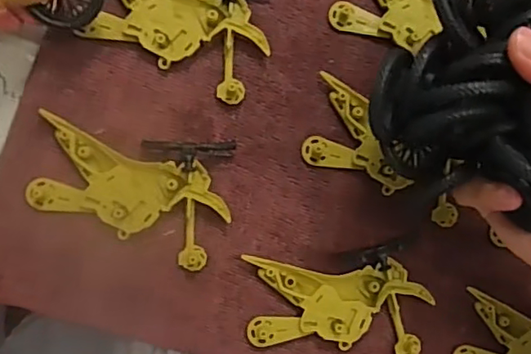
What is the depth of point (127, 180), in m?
0.295
